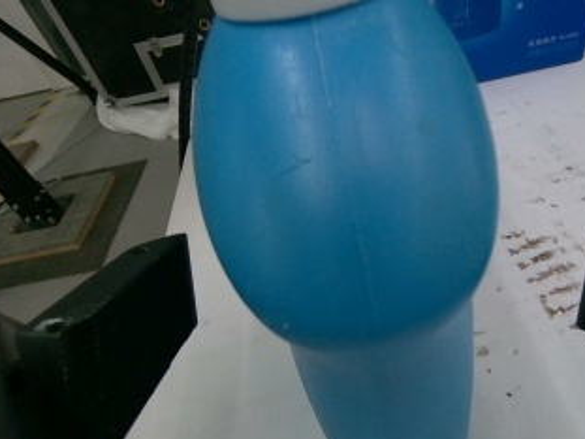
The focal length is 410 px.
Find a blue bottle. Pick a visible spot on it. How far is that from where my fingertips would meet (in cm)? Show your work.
Where the fingertips would meet: pixel (379, 249), depth ≈ 11.2 cm
Blue bottle: pixel (347, 170), depth ≈ 5.4 cm
Ahead = object depth − fingertip depth = 5.4 − 11.2 = -5.8 cm
Right of the fingertips ≈ -0.9 cm
Down from the fingertips ≈ -1.4 cm
Straight-line distance = √(ahead² + right² + down²) = √((-5.8)² + (-0.9)² + (-1.4)²) = 6.0 cm
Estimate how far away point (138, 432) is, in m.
0.20
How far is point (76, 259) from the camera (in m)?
1.31
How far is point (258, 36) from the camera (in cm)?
5.9
